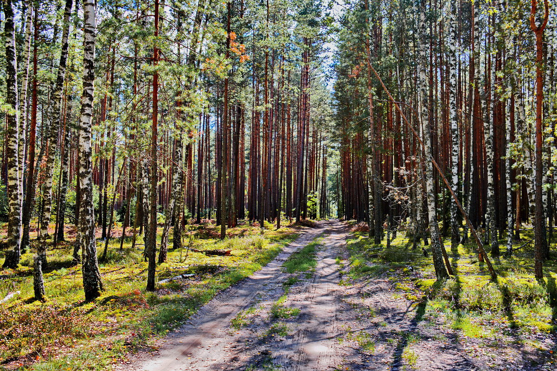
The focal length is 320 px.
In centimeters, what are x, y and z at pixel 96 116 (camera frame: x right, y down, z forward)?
(-1439, -548, 2506)

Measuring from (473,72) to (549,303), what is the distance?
16.9m

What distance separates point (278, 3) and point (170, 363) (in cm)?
2337

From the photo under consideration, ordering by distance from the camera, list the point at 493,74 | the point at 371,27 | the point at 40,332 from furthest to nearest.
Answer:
the point at 371,27 → the point at 493,74 → the point at 40,332

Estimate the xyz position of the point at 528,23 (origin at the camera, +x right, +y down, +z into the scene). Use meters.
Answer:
(7.08, -4.60, 8.99)

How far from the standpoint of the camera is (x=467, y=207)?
52.6ft

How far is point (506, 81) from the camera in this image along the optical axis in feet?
30.1

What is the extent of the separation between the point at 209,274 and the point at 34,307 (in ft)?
16.2

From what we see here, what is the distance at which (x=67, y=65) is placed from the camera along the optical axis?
40.0 ft

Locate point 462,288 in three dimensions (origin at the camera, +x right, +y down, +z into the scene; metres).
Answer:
(4.53, 2.55, 7.84)

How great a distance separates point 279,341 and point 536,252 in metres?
6.89

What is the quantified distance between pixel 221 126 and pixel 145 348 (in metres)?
27.0

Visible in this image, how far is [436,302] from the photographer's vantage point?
24.0ft

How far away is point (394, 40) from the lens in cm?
1712

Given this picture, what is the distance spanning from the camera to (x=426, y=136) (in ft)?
30.8

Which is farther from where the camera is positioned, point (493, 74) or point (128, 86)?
point (128, 86)

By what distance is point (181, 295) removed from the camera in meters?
8.09

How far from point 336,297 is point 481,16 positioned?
20934 mm

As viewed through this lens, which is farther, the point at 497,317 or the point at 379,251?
the point at 379,251

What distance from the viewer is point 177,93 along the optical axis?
33.7ft

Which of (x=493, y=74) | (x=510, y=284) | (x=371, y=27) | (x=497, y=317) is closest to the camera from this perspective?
(x=497, y=317)

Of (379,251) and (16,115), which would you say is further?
(379,251)

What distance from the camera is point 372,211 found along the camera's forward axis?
20562mm
